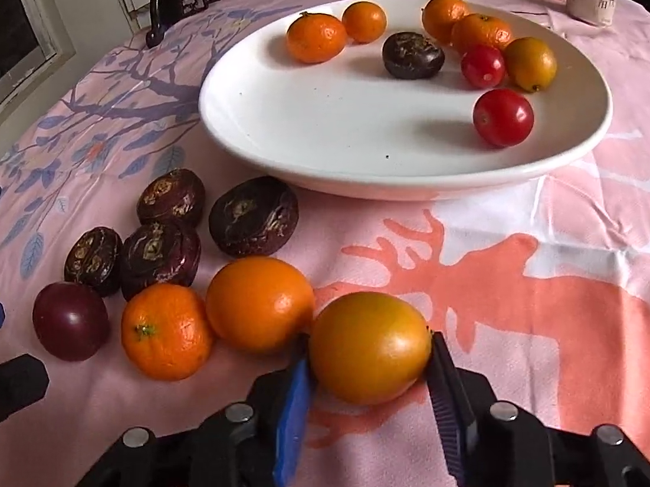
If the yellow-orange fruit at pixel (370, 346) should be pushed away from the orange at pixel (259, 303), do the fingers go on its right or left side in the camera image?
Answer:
Left
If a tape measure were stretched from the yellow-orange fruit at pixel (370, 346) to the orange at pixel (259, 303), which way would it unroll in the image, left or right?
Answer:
Left
